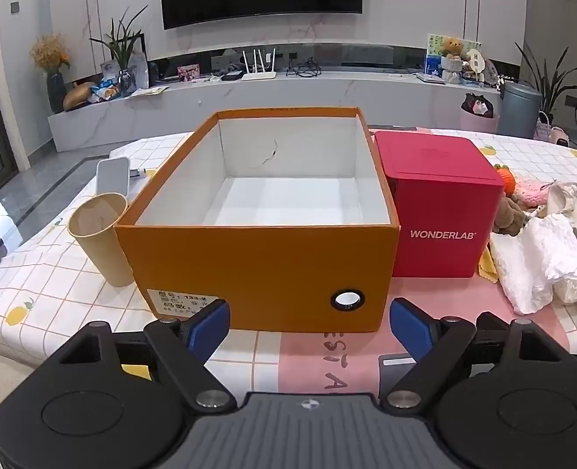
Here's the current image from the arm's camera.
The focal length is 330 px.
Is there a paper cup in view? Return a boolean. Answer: true
